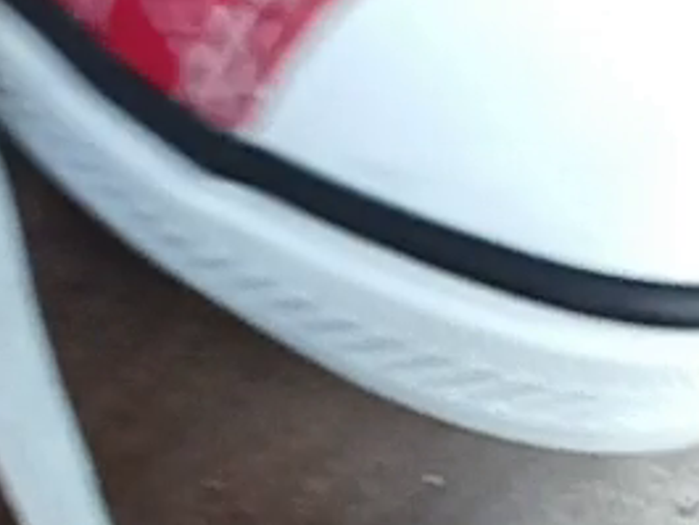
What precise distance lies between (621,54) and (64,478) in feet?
0.242

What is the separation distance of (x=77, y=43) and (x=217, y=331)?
0.041m

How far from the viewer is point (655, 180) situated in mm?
62

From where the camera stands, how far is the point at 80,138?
0.073m

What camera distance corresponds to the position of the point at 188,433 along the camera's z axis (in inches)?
3.86

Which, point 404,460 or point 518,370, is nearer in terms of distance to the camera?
point 518,370

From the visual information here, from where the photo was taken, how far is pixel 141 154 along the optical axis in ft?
0.230

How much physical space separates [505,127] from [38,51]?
0.040 meters

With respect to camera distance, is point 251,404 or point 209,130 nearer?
point 209,130

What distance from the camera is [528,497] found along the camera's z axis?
0.102m

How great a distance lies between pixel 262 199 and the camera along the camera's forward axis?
68mm

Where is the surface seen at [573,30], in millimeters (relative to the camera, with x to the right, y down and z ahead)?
(17, -17, 63)

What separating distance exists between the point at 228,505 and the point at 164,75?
0.169 ft

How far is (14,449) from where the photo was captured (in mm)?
95

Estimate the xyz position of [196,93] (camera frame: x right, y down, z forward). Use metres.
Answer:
(-0.012, -0.013, 0.068)

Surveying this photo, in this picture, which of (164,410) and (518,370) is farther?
(164,410)

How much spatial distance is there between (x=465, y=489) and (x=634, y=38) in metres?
0.058

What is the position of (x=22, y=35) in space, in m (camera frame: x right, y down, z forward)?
(-0.028, -0.020, 0.072)

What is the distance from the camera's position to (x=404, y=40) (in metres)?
0.064

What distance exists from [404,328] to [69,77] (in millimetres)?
35

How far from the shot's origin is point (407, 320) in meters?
0.067
